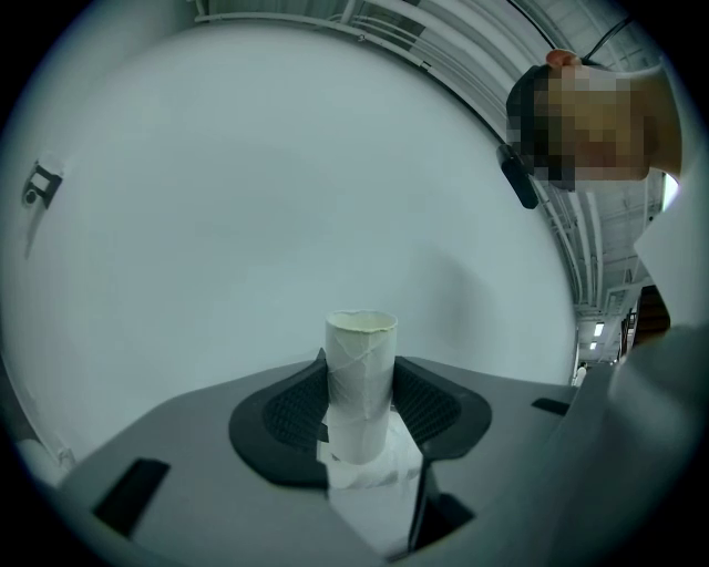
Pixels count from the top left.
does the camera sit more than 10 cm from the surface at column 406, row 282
Yes
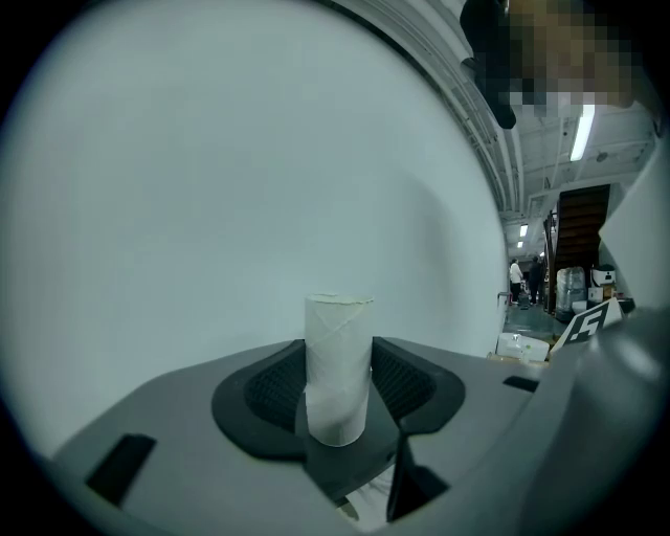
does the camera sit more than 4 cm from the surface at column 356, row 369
Yes
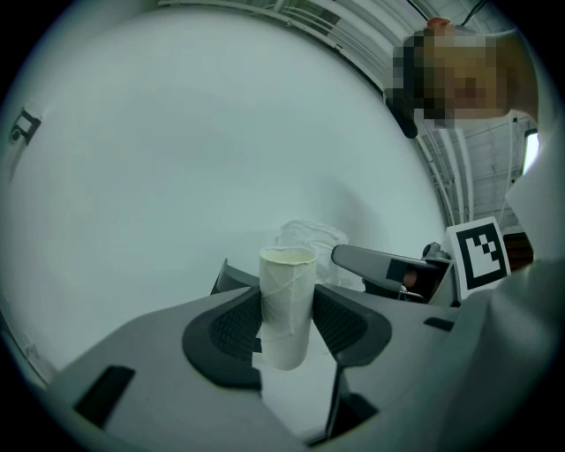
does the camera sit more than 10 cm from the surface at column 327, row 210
Yes
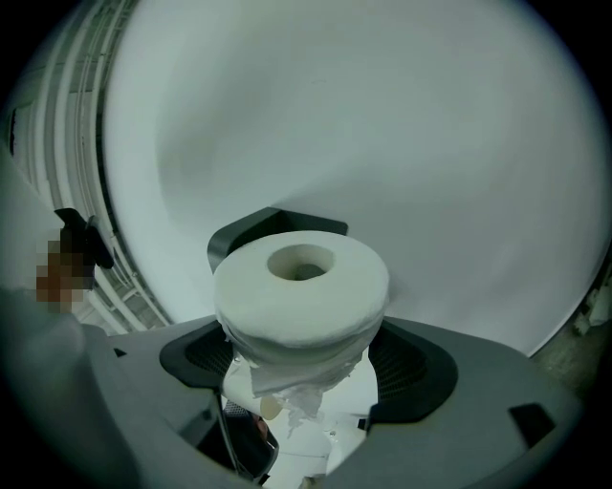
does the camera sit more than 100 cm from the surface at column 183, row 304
No
